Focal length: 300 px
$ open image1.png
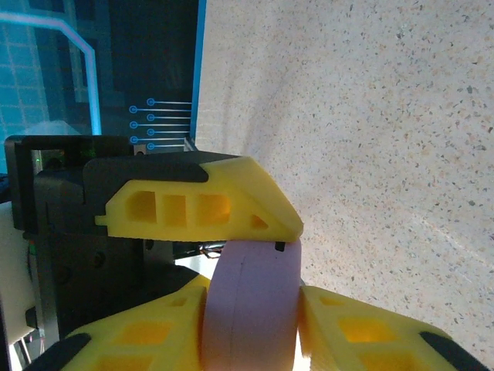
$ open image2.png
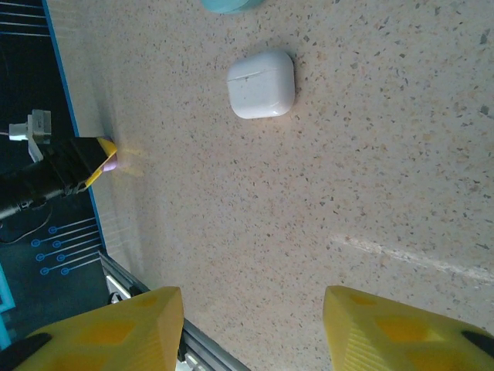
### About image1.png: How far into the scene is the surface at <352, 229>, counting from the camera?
0.296m.

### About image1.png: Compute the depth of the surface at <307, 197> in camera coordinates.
0.354m.

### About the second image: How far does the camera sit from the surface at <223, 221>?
0.325m.

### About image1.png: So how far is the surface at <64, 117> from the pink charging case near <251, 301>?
0.699m.

